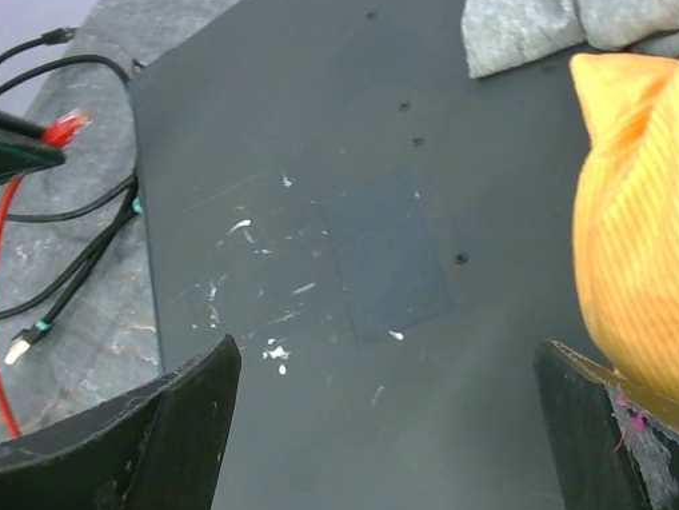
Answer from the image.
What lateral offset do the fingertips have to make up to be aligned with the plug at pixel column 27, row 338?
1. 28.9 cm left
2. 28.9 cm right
1
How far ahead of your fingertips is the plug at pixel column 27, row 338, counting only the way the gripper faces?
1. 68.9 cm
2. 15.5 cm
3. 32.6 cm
2
